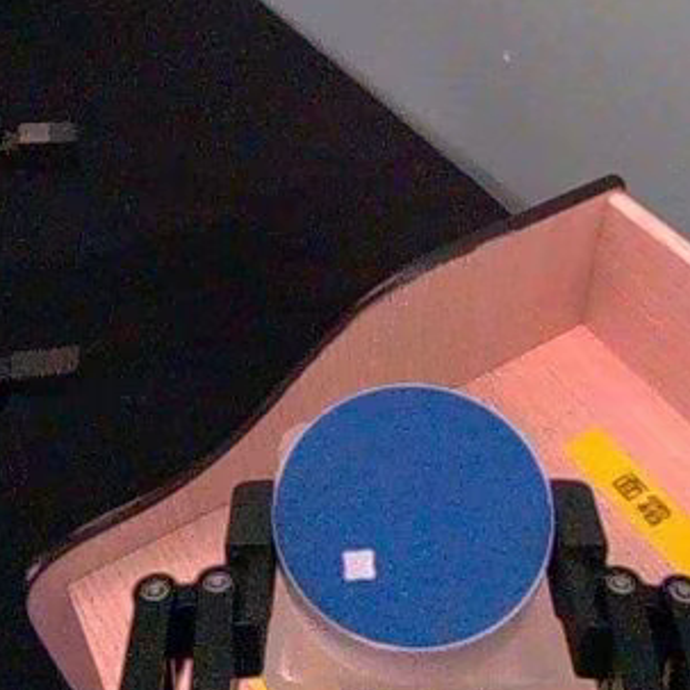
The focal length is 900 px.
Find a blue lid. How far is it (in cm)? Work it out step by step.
Location: (415, 518)
Endpoints: (272, 519), (554, 519)
Apparent size = 554 - 272 = 282 px
Physical size: about 4.6 cm
Distance from the camera = focal length * physical size / apparent size = 900 * 4.6 / 282 = 14.7 cm
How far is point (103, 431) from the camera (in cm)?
36.8
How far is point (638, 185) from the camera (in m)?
0.387
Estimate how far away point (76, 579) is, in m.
0.228
